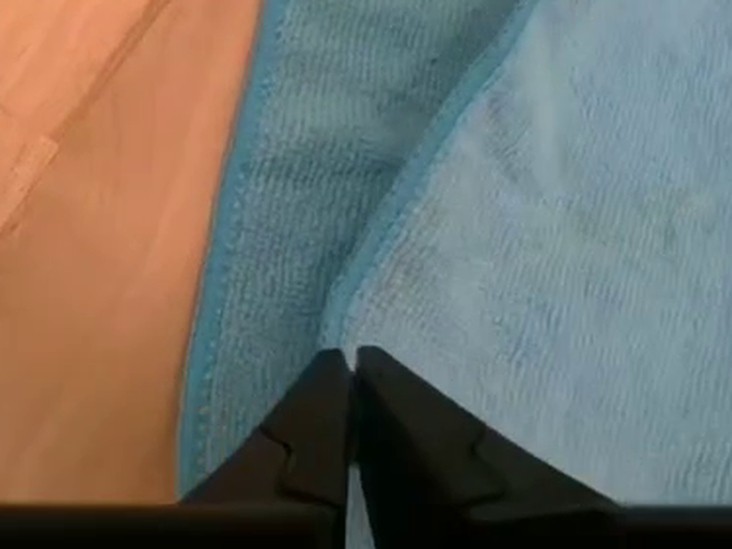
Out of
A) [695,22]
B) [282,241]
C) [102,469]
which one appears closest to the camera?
[102,469]

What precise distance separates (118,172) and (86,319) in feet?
0.10

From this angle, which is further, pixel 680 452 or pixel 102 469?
pixel 680 452

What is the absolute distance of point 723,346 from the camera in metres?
0.17

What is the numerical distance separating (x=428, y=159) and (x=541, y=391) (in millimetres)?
58

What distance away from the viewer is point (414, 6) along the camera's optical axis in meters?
0.16

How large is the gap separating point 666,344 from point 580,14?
87 millimetres

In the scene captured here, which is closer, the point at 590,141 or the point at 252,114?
the point at 252,114

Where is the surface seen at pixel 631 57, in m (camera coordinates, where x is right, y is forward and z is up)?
(0.070, 0.177, 0.058)

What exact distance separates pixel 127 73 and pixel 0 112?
0.03m

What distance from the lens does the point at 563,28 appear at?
0.17 m

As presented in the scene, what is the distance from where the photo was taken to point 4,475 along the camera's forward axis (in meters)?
0.11

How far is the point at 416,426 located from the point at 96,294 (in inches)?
2.93

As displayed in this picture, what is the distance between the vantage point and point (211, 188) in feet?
0.44

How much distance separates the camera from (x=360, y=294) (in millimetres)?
135

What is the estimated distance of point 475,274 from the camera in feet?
0.48

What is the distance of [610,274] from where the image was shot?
6.37 inches

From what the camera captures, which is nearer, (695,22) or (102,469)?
(102,469)

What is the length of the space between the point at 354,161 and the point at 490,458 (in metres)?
0.09

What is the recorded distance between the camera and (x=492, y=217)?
151mm

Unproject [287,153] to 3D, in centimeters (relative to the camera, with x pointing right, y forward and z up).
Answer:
(-1.8, 13.9, 2.7)

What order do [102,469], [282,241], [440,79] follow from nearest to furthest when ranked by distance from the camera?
[102,469] < [282,241] < [440,79]

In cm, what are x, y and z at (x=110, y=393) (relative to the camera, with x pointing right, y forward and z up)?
(-4.9, 11.8, -2.3)
